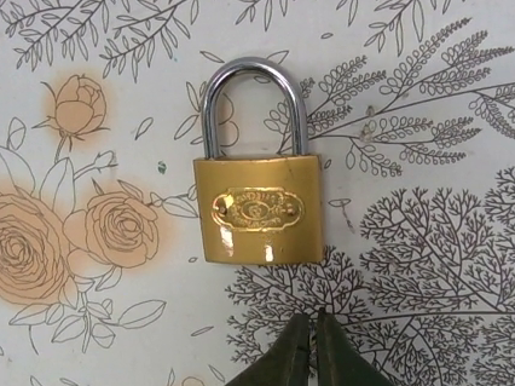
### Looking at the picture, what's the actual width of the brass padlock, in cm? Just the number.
3.5

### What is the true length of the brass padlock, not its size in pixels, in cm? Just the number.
5.8

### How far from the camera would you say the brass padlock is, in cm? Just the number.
13.4

